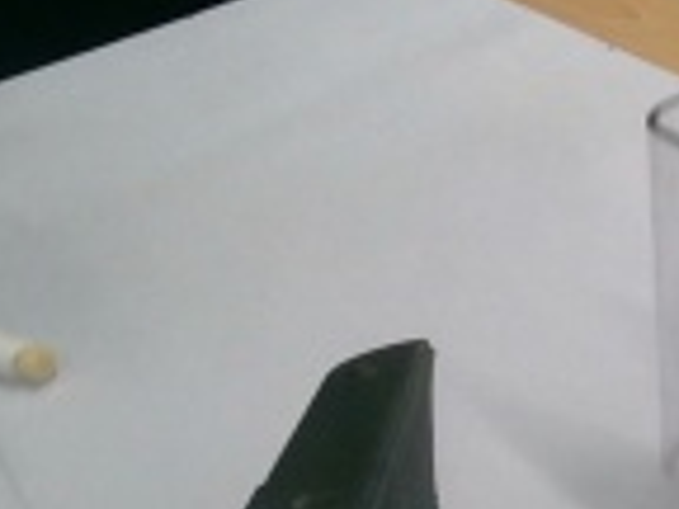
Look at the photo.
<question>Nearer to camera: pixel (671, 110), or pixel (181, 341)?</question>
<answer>Pixel (671, 110).</answer>
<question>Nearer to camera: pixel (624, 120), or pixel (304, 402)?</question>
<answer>Pixel (304, 402).</answer>
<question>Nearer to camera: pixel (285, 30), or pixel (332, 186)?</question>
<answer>Pixel (332, 186).</answer>
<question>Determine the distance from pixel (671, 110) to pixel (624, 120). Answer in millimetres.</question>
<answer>Roughly 212 mm.</answer>
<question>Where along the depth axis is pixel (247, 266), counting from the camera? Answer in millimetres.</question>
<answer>Roughly 375 mm.</answer>
